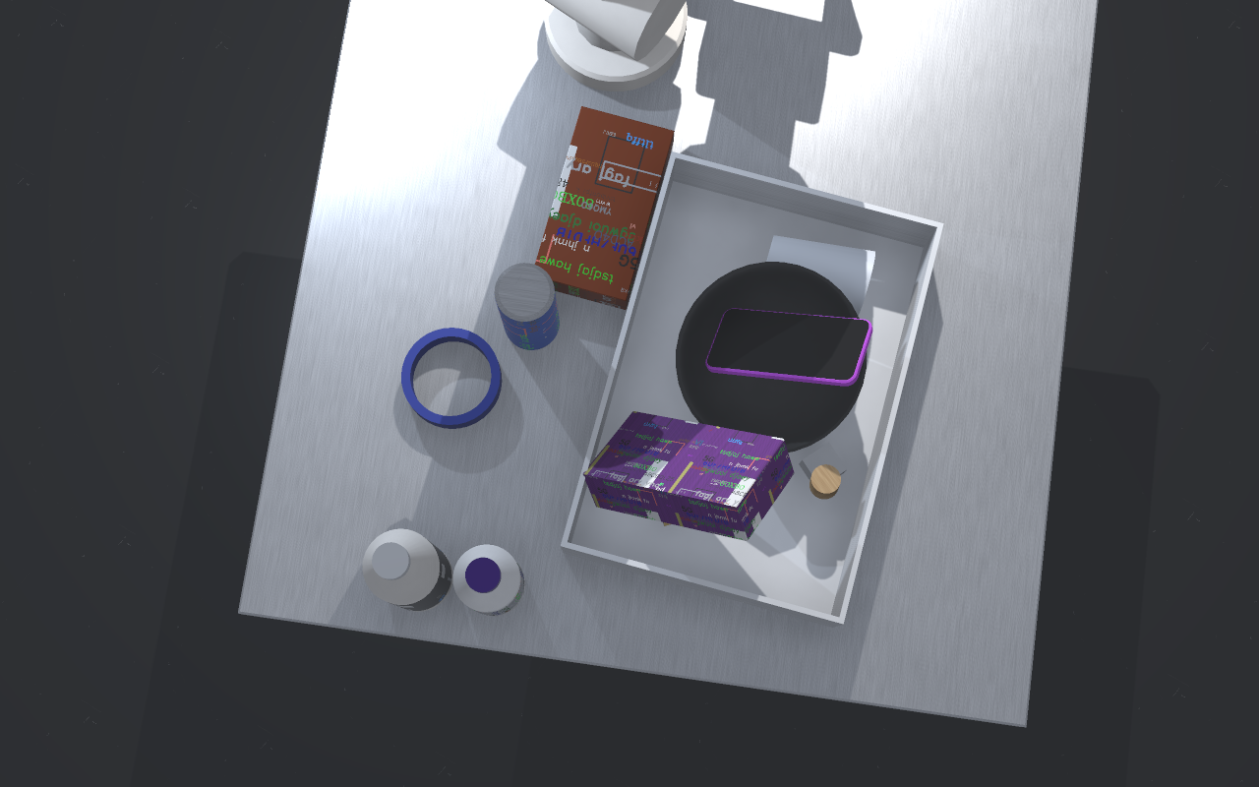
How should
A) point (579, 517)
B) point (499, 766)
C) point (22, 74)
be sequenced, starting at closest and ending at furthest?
1. point (579, 517)
2. point (499, 766)
3. point (22, 74)

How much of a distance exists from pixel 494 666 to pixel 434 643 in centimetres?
9.0

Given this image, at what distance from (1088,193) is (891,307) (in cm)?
98.1

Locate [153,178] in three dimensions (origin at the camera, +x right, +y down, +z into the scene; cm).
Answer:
(-69.8, -31.5, 246.0)

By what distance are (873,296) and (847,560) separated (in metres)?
0.257

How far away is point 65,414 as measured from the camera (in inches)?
94.38

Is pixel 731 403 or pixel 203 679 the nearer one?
pixel 731 403

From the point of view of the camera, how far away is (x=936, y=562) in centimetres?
156.6

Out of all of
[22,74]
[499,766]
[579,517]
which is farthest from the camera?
[22,74]

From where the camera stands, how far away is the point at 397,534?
1.415m

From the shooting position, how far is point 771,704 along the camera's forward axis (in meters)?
2.332

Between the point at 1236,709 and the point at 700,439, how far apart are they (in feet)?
3.994

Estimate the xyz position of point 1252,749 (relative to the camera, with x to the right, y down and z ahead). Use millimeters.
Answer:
(864, 493, 2325)

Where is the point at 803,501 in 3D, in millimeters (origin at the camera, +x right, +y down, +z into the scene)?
(163, 101, 1572)

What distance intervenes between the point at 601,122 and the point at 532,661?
3.217 ft

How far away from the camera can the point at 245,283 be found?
7.981 feet

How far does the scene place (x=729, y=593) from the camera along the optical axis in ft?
4.908

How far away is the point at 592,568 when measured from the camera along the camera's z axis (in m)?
1.563

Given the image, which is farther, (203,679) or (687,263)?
(203,679)

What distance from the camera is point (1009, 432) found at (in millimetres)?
1588

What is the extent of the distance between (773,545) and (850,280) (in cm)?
25.6

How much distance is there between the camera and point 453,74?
164.7 centimetres
